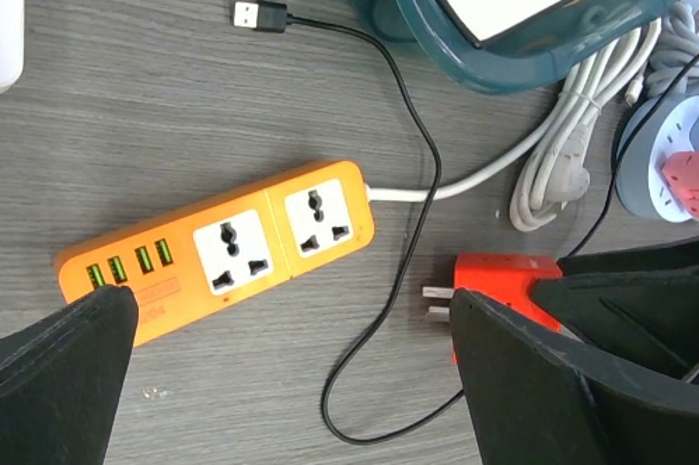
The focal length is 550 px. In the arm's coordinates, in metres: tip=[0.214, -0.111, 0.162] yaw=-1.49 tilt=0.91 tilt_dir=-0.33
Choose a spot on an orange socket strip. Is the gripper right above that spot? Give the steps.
Orange socket strip: pixel (151, 257)
Spot straight below the gripper: (177, 256)
Offset right in the picture ≈ -0.012 m
Offset up in the picture ≈ 0.001 m
Picture right, in the arm's axes = (cos(yaw), sin(yaw)) = (cos(-1.49), sin(-1.49)) = (0.081, -0.997)
Picture up, in the arm's axes = (-sin(yaw), cos(yaw)) = (0.997, 0.081)
Move = offset right * picture right + offset up * picture up = -0.012 * (0.081, -0.997) + 0.001 * (0.997, 0.081) = (0.000, 0.012) m
New position = tip + move = (0.214, -0.111) + (0.000, 0.012) = (0.214, -0.099) m
Distance to move = sqrt(0.000^2 + 0.012^2) = 0.012 m
Lined up (within 0.02 m)? 0.012 < 0.02, so yes
